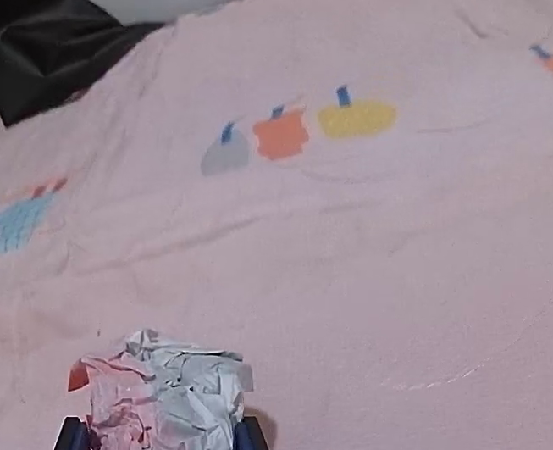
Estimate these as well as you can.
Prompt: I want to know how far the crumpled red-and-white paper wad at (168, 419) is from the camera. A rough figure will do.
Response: 0.11 meters

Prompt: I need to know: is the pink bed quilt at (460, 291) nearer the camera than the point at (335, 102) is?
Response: yes

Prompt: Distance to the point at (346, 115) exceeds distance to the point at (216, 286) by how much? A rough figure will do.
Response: 0.08 meters

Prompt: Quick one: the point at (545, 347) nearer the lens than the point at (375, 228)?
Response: yes

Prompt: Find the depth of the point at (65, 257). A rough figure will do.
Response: 0.28 meters

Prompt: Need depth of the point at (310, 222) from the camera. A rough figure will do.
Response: 0.24 meters

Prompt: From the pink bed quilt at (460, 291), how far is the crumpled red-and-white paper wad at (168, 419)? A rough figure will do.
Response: 0.12 meters

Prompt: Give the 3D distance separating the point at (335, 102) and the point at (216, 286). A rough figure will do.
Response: 0.16 meters

